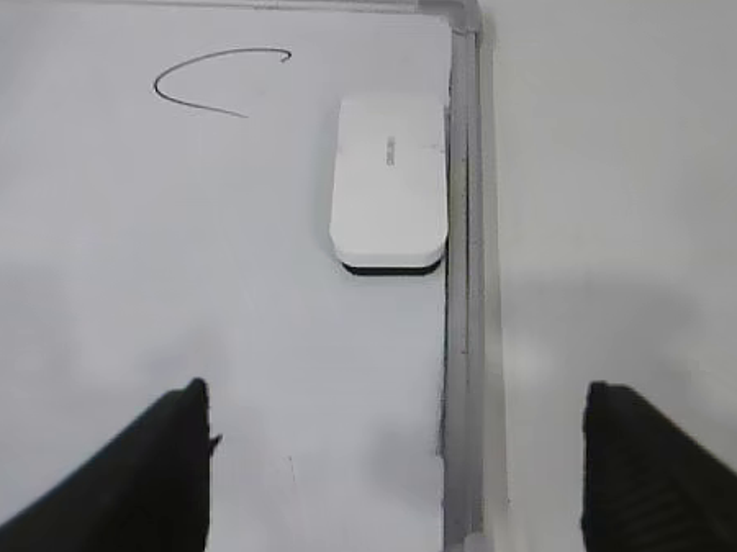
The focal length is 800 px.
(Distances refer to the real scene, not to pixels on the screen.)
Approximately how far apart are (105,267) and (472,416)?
21.7 cm

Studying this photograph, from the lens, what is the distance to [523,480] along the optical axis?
366mm

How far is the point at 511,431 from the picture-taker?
1.251 ft

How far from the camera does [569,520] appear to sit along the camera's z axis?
13.97 inches

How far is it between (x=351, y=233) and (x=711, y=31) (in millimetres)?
319

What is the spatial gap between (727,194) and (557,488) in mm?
219

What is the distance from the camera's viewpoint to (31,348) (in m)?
0.419

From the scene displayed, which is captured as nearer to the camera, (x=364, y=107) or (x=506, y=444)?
(x=506, y=444)

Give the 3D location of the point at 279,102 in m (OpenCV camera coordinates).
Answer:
(-0.058, -0.113, 0.527)

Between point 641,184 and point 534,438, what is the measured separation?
0.184 m

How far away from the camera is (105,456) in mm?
96

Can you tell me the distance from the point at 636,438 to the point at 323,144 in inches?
16.57

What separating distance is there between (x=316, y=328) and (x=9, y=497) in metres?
0.159

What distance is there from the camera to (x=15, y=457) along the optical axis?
1.252ft

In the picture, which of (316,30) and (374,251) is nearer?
(374,251)

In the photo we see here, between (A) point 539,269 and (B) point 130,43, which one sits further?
(B) point 130,43

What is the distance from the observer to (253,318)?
0.424 metres

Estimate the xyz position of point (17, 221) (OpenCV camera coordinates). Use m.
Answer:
(-0.201, -0.031, 0.471)

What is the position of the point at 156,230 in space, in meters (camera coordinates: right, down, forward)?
(-0.121, -0.026, 0.464)

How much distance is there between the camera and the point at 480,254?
0.447 meters

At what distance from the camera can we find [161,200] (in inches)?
18.80
